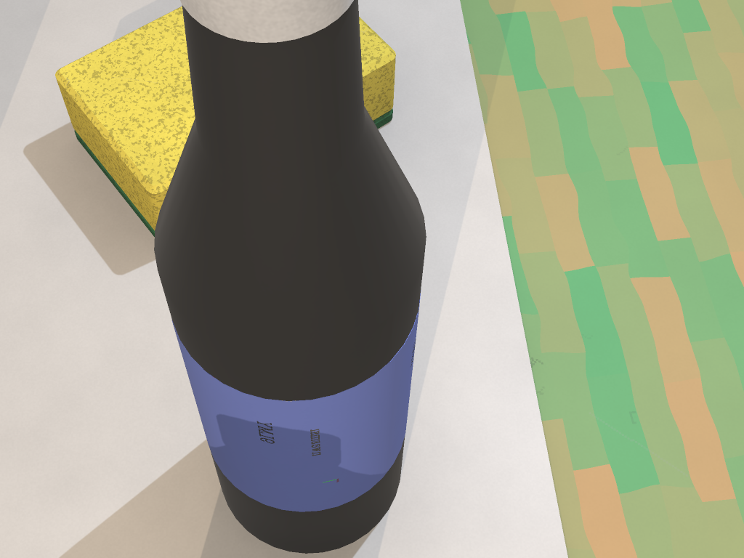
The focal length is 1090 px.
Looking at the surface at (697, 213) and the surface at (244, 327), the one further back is the surface at (697, 213).
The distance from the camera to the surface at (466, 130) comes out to 43.2 centimetres.
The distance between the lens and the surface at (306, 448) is 26.9 centimetres.
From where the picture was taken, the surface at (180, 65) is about 39.6 centimetres away.
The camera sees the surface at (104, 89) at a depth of 38.9 centimetres.
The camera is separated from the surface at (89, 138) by 40.3 centimetres.
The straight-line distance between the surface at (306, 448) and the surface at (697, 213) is 21.3 centimetres.
